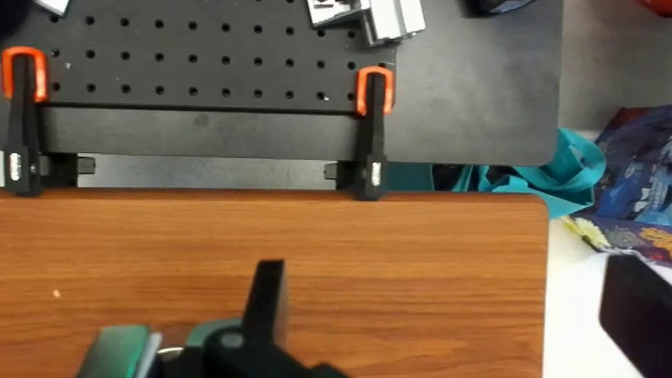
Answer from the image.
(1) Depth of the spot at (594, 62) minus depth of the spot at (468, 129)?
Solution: 31.5 inches behind.
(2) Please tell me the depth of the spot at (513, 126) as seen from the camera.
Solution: Roughly 19.8 inches from the viewpoint.
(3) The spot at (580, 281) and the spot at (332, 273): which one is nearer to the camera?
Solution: The spot at (332, 273) is in front.
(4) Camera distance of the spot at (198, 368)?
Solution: Maybe 4.4 inches.
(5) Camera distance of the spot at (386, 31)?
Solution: Looks like 17.5 inches.
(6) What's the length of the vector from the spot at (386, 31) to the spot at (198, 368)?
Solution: That's roughly 14.6 inches.
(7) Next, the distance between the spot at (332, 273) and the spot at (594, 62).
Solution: Around 41.9 inches, point to point.
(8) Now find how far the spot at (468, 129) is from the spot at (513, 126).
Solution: roughly 1.6 inches
